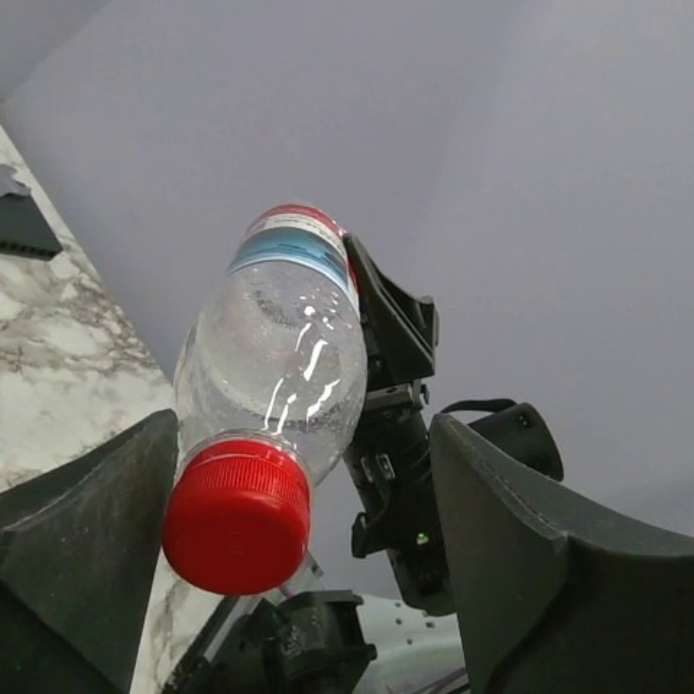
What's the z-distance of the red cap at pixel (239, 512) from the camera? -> ~11 centimeters.
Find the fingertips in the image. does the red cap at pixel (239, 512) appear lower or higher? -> Lower.
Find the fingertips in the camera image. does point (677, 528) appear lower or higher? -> Lower.
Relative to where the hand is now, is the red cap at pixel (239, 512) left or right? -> Left.
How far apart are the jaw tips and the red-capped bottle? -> ~2 centimeters.
